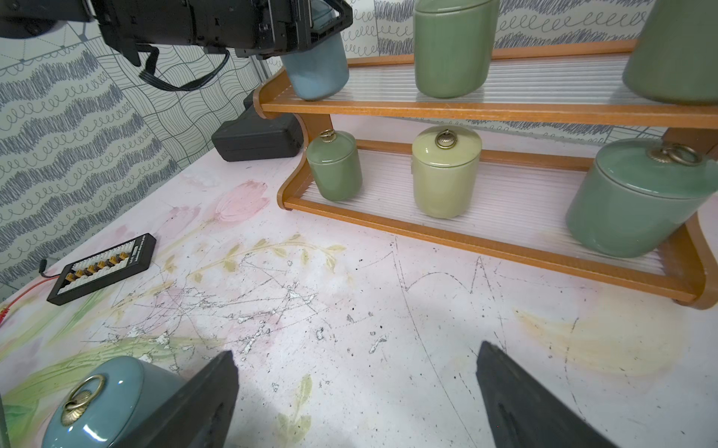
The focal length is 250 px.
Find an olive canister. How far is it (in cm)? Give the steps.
Location: (447, 146)
Opposite edges: (411, 165), (475, 177)
Span in pixels = sqrt((475 - 411)^2 + (177 - 165)^2) = 65 px
Real span ≈ 7.6 cm
Distance from the camera = focal length * real span / span in pixels = 250 * 7.6 / 65 = 29.2 cm
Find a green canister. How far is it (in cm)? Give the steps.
Location: (454, 25)
Opposite edges: (414, 49), (492, 49)
Span in pixels = 492 - 414 = 78 px
Real span ≈ 7.2 cm
Distance from the camera = focal length * real span / span in pixels = 250 * 7.2 / 78 = 23.1 cm
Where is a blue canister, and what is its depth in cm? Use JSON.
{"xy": [318, 69], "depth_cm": 29.3}
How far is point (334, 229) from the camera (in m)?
0.387
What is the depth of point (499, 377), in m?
0.081
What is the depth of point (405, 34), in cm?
47.5
